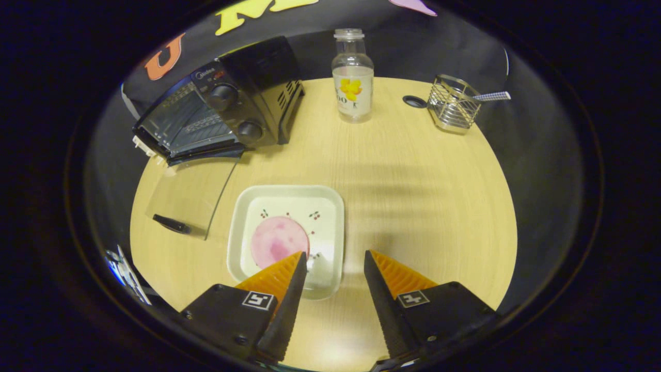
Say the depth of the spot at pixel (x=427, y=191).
I'd say 19.8 cm.

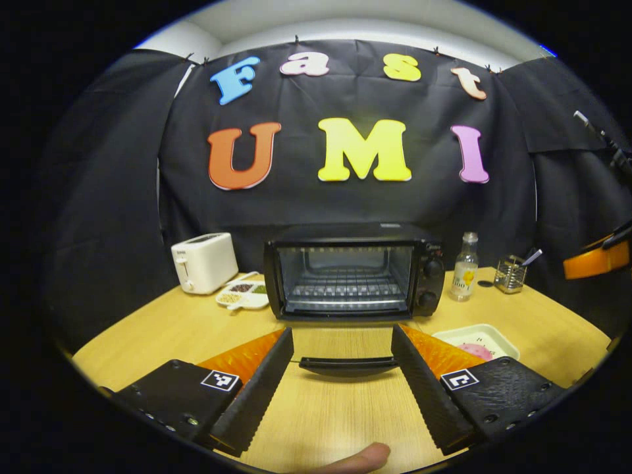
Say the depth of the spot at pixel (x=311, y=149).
I'd say 67.7 cm.

